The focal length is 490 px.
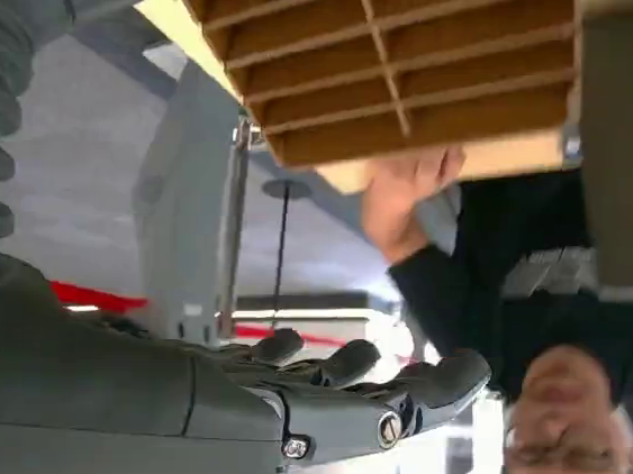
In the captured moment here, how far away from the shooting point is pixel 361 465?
491.6cm

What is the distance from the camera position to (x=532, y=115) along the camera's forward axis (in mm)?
291

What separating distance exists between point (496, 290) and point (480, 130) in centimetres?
53.6

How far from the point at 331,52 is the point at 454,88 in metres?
0.080

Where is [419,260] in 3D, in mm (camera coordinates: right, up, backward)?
(169, -38, -785)

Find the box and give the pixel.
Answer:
[401,70]

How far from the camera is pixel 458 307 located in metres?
0.786

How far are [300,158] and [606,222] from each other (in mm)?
202

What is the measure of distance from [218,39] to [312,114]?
0.074m

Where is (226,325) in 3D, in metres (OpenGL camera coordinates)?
(-0.351, -0.349, -1.924)

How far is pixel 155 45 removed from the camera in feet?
5.166

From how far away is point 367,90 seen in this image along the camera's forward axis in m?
0.316

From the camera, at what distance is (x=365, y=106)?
315 mm

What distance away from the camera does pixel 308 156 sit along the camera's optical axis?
0.355m

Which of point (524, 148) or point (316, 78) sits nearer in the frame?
point (316, 78)

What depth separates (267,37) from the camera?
0.993ft
